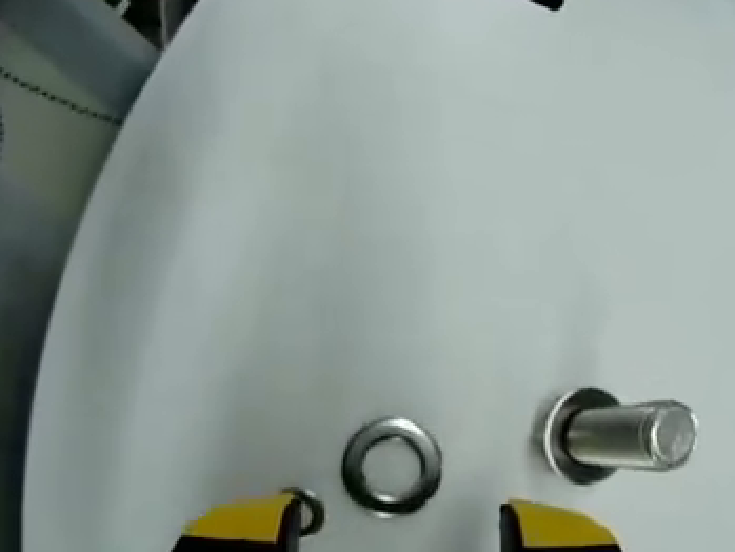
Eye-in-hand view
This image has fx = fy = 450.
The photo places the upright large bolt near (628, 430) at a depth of 0.100 metres.
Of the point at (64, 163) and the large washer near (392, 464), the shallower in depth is the large washer near (392, 464).
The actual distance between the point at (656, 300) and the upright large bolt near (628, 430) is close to 0.093 metres.
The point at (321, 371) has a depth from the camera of 0.161 metres.
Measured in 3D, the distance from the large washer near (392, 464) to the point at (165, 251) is 0.127 metres.
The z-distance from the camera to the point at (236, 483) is 0.147 metres.
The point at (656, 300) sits 0.167 metres from the camera.
